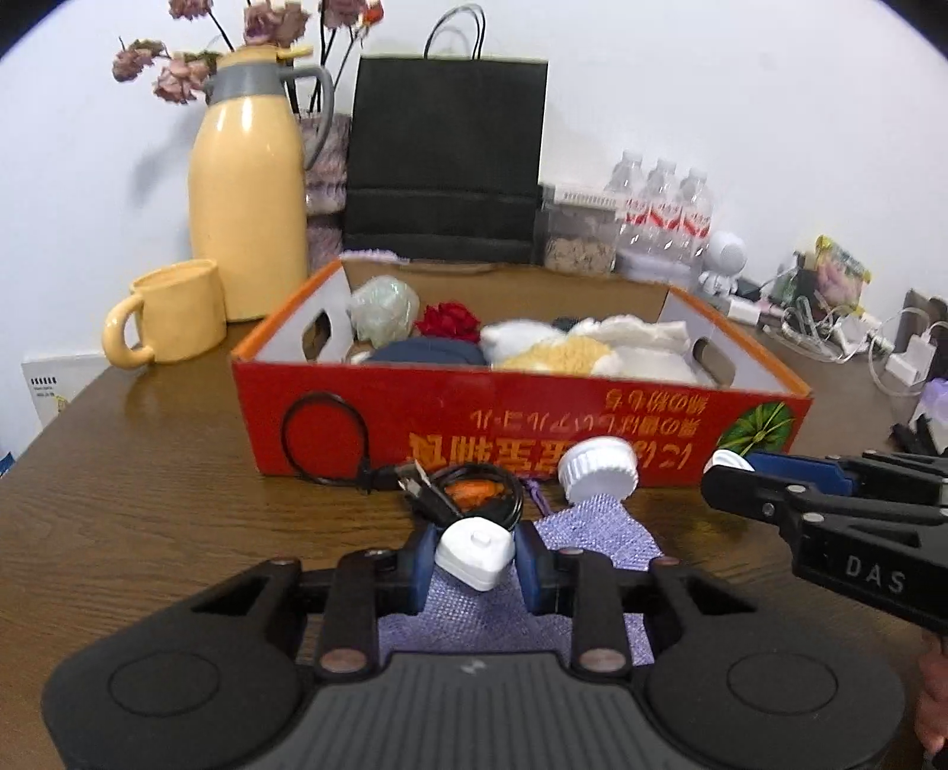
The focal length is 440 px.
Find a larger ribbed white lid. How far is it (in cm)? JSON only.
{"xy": [599, 471], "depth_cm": 20.2}
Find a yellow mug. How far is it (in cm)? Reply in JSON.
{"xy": [169, 314], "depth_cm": 31.4}
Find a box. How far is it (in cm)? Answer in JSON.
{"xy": [534, 436], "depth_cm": 21.3}
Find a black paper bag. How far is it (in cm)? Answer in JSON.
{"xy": [445, 160], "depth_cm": 49.3}
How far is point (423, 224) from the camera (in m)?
0.54
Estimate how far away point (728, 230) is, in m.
0.65
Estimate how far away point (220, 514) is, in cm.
19.9
